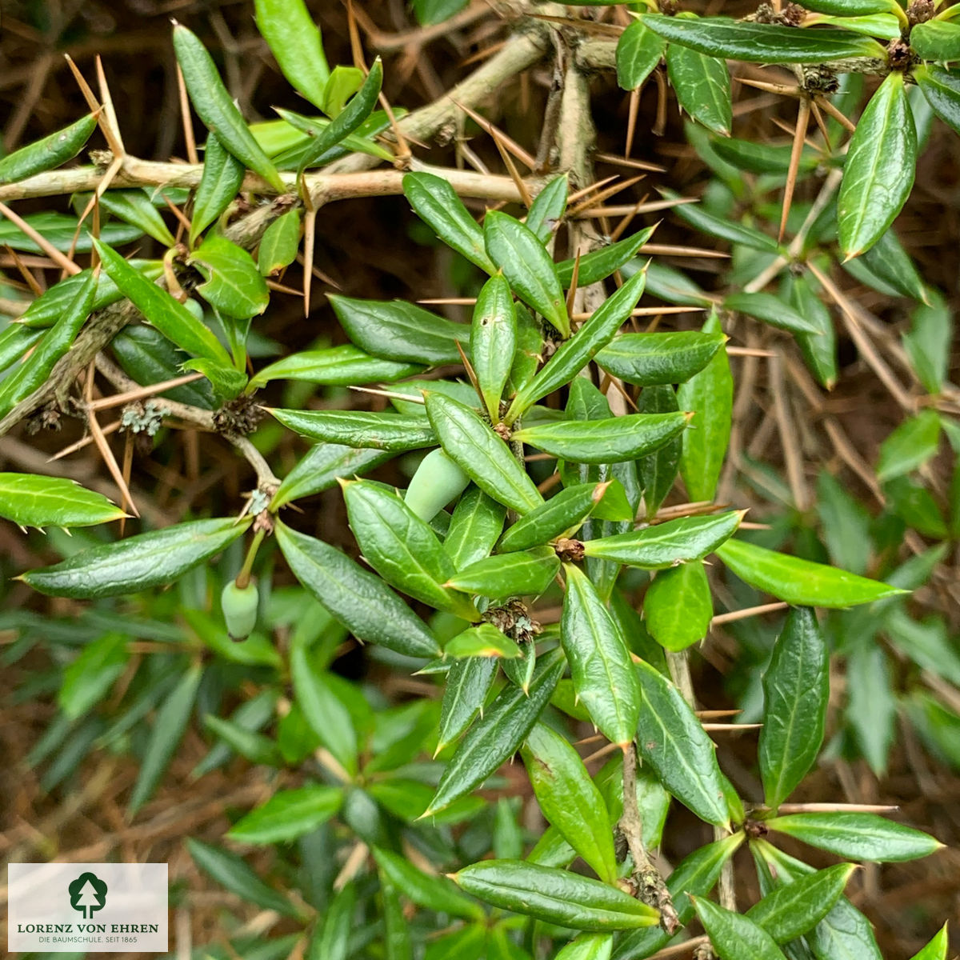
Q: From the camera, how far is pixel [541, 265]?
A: Maybe 0.210 m.
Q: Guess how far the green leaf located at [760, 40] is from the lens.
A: That's 0.198 m.
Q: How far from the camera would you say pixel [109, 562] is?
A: The camera is 0.220 m from pixel [109, 562].
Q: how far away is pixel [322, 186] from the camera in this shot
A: It's 0.240 m away.
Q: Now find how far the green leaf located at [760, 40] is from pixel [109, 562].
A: ~0.146 m
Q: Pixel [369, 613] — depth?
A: Roughly 0.208 m.
